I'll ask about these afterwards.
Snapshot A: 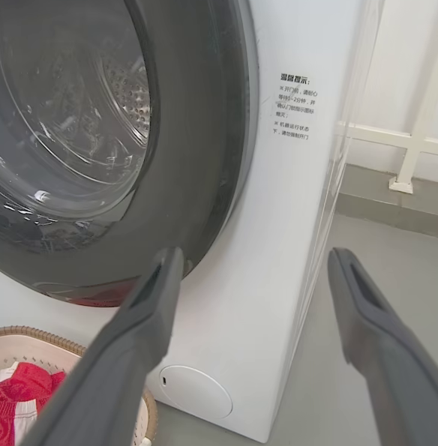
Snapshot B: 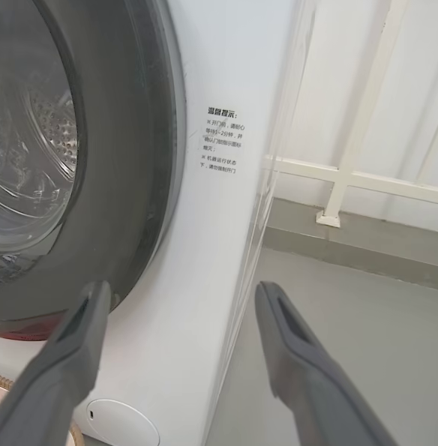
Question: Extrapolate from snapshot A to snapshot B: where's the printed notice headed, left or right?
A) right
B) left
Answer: B) left

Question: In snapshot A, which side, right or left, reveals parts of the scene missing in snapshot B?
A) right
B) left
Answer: B) left

